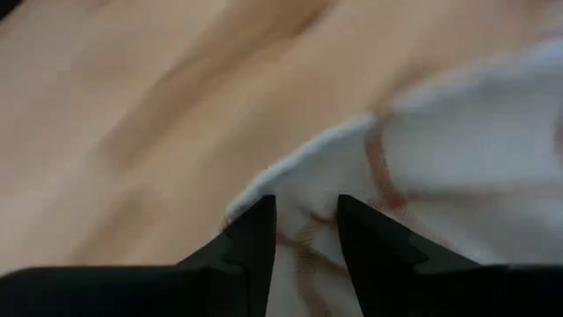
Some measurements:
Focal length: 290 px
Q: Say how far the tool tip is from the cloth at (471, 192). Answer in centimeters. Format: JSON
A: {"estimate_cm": 6.6}
